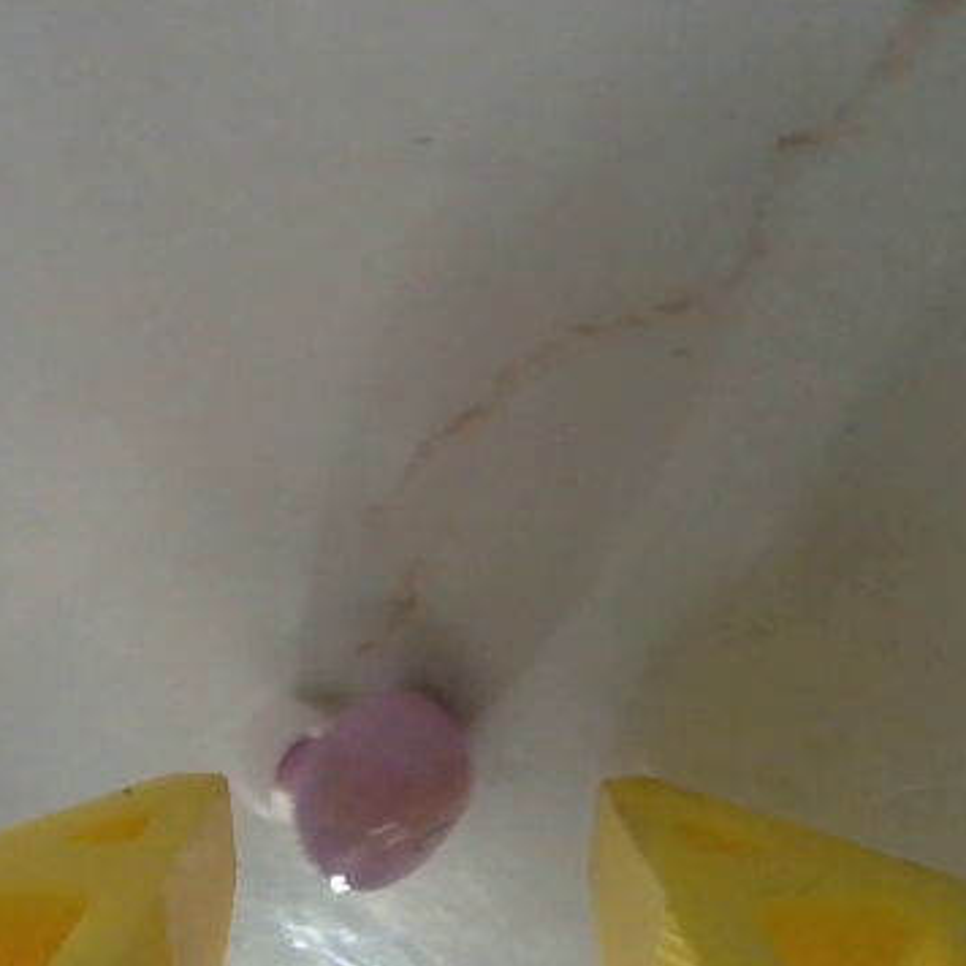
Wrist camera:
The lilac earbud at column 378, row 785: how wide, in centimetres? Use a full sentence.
Width-wise, the lilac earbud at column 378, row 785 comes in at 1.8 centimetres.
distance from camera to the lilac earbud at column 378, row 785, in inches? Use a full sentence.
From the viewpoint of this photo, the lilac earbud at column 378, row 785 is 3.7 inches away.
